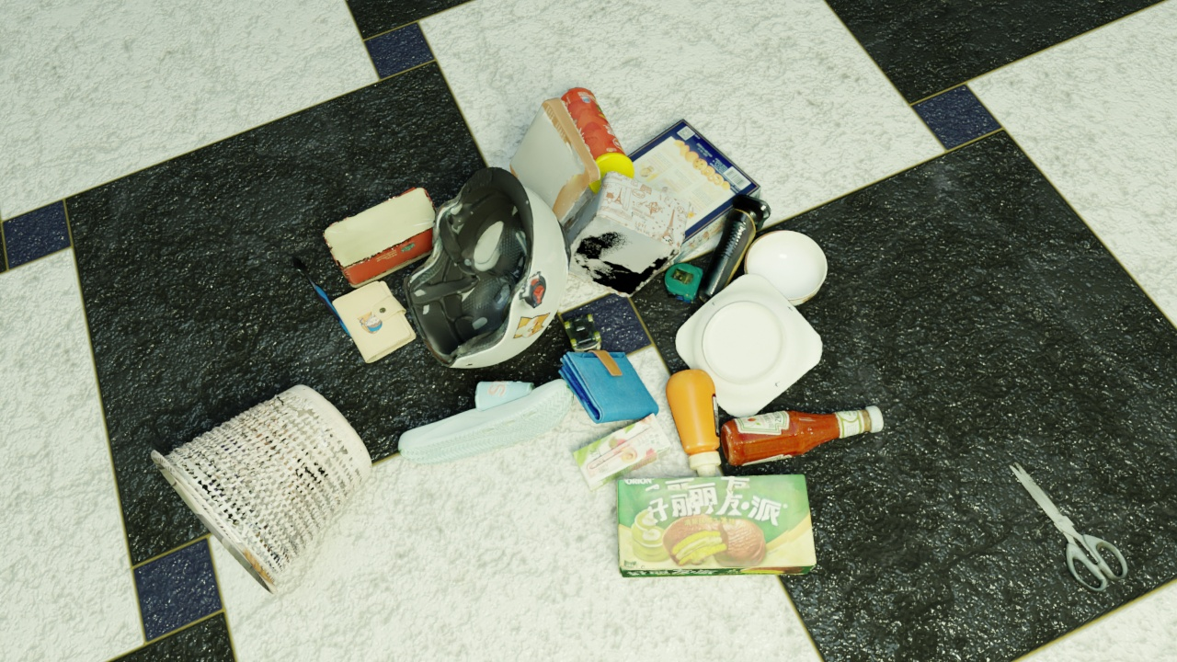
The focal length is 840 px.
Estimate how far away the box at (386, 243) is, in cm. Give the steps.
Edge pixels: (333, 259), (435, 213)
True size parallel to the image plane ~ 16.9 cm
Size in pixels = sqrt((435 - 333)**2 + (259 - 213)**2) = 112 px
Distance from the camera = focal length * true size / size in pixels = 840 * 16.9 / 112 = 126.7 cm
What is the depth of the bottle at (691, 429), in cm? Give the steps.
Edge pixels: (689, 369), (699, 476)
True size parallel to the image plane ~ 14.2 cm
Size in pixels = sqrt((699 - 689)**2 + (476 - 369)**2) = 107 px
Distance from the camera = focal length * true size / size in pixels = 840 * 14.2 / 107 = 111.5 cm
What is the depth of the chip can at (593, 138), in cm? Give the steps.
Edge pixels: (575, 87), (626, 176)
True size parallel to the image plane ~ 15.7 cm
Size in pixels = sqrt((626 - 575)**2 + (176 - 87)**2) = 103 px
Distance from the camera = focal length * true size / size in pixels = 840 * 15.7 / 103 = 128.0 cm
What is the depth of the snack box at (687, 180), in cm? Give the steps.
Edge pixels: (644, 144), (714, 245)
True size parallel to the image plane ~ 18.8 cm
Size in pixels = sqrt((714 - 644)**2 + (245 - 144)**2) = 123 px
Distance from the camera = focal length * true size / size in pixels = 840 * 18.8 / 123 = 128.4 cm
